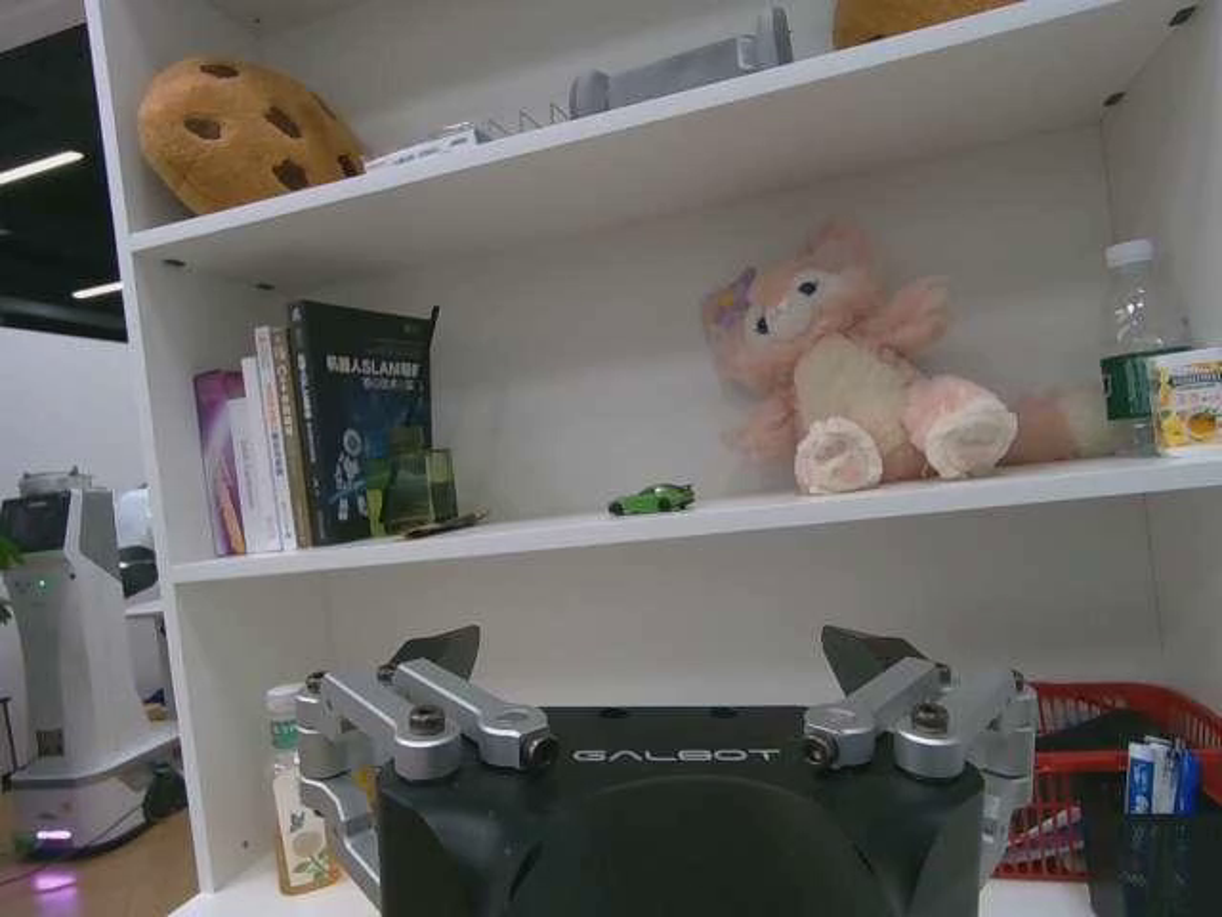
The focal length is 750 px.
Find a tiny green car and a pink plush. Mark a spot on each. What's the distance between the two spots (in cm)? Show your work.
Tiny green car: at (652, 501), depth ≈ 67.7 cm
Pink plush: at (848, 373), depth ≈ 70.0 cm
Gap across the image ≈ 22.0 cm
Depth gap = 70.0 − 67.7 = 2.3 cm
Straight-line distance = √(gap across the image² + depth gap²) = √(22.0² + 2.3²) = 22.1 cm
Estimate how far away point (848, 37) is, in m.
0.73
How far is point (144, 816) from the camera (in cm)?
274.2
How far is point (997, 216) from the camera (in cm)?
76.1
